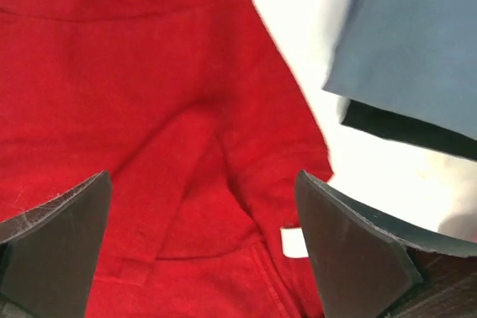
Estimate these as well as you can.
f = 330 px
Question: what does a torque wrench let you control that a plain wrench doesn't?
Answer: how tightly a fastener is turned

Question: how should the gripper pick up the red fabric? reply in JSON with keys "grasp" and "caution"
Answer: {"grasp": "pinch a raised fold or edge between the fingers", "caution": "lift slowly, it's soft and will sag or shift"}

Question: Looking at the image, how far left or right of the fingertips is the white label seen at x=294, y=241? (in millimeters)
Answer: 84 mm to the right

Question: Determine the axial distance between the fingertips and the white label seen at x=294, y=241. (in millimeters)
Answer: 41 mm

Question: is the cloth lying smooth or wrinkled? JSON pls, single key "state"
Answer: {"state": "wrinkled"}

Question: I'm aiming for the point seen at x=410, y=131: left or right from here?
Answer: Right

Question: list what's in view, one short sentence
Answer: Red fabric with a small white tag, a blue-grey item with a black part under it, a pale surface, and two dark gripper fingers.

